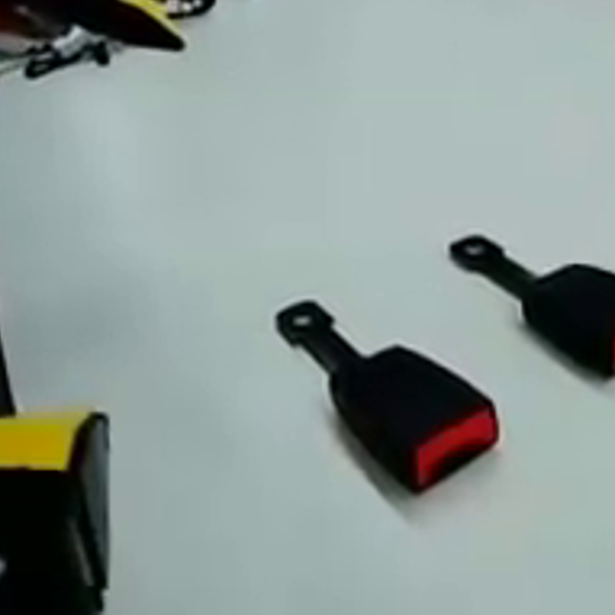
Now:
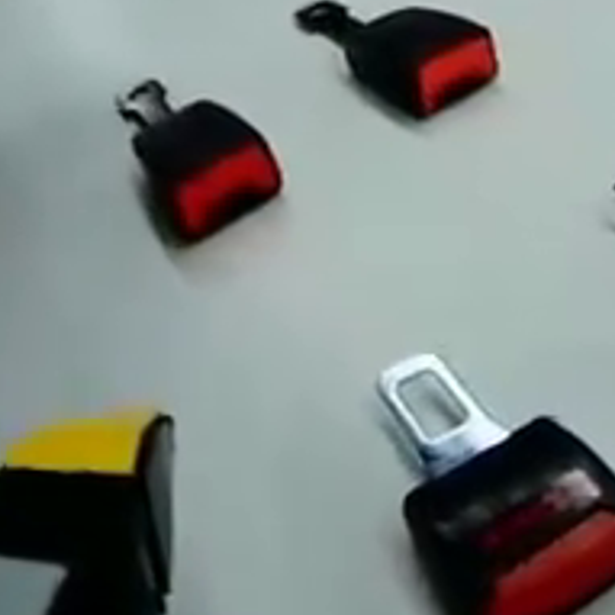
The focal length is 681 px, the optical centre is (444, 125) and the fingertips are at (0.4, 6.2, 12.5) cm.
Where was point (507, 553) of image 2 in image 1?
out of view
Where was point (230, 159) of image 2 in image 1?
[458, 419]
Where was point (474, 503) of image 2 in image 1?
out of view
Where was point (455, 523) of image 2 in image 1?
out of view
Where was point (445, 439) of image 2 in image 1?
out of view
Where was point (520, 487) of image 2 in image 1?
out of view
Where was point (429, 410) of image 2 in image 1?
out of view
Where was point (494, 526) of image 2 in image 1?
out of view
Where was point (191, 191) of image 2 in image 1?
[423, 449]
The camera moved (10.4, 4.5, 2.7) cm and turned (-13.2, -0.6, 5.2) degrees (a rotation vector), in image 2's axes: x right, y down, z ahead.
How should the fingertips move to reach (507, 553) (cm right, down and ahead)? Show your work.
In image 1: out of view, so can't triangulate
Estimated depth ≈ 12.7 cm
Right of the camera ≈ 1.4 cm
Down from the camera ≈ 9.3 cm
From the fingertips = (right, down, depth) − fingertips = (1.4, 9.3, 12.7) − (0.4, 6.2, 12.5) = (1.0, 3.1, 0.2) cm
Would closing now pinch that exact spot? no
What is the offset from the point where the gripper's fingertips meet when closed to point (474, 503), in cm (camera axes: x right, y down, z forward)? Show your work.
In image 1: out of view, so can't triangulate
Estimated depth ≈ 13.9 cm
Right of the camera ≈ 0.7 cm
Down from the camera ≈ 8.7 cm
From the fingertips = (right, down, depth) − fingertips = (0.7, 8.7, 13.9) − (0.4, 6.2, 12.5) = (0.3, 2.5, 1.4) cm
Would closing now pinch that exact spot? no
